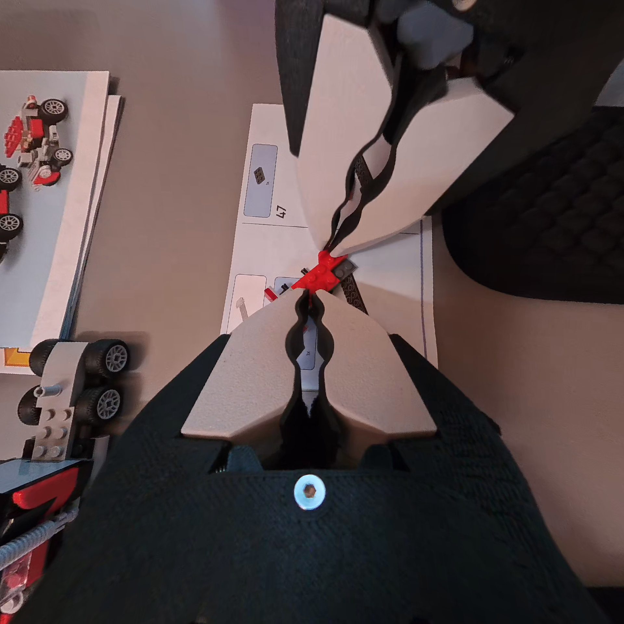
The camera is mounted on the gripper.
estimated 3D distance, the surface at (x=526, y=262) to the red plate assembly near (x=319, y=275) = 0.116 m
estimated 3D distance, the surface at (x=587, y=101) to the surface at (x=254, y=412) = 0.126 m
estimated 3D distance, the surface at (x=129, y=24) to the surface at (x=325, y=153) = 0.242 m
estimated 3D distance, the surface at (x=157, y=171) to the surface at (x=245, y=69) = 0.103 m
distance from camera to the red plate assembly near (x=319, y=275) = 0.152 m
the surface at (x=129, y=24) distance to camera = 0.203 m
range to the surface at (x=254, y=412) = 0.068 m
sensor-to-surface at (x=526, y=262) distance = 0.146 m
